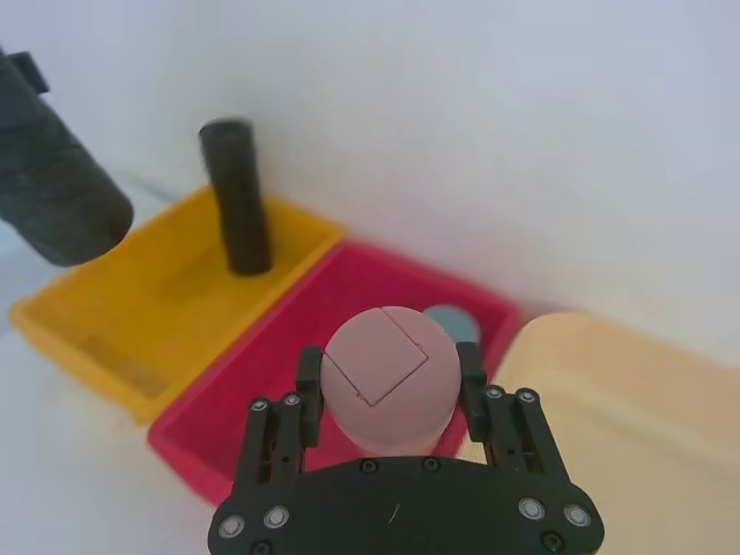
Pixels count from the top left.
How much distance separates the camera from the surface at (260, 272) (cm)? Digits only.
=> 48.6
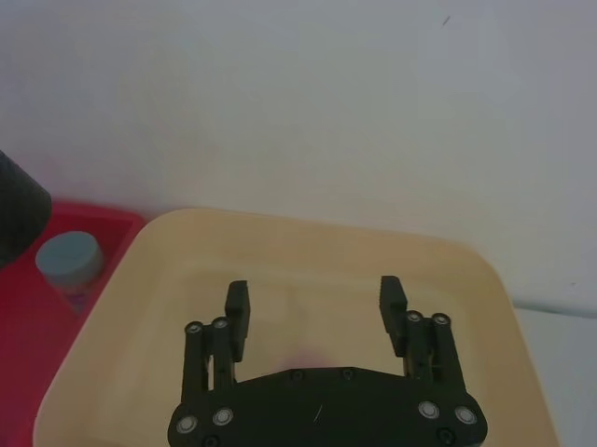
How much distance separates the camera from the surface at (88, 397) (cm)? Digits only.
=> 28.5
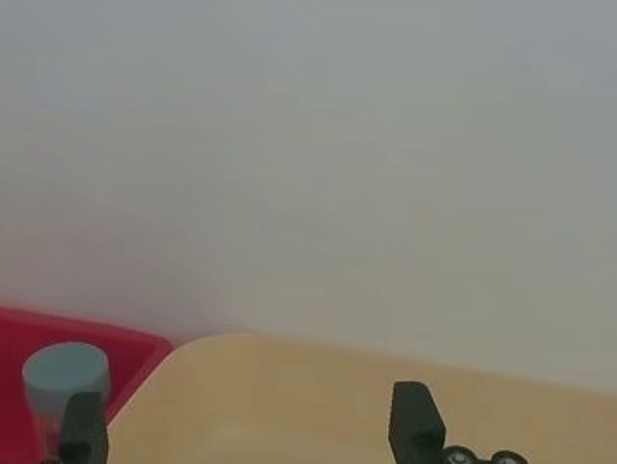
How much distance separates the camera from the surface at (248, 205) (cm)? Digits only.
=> 41.6
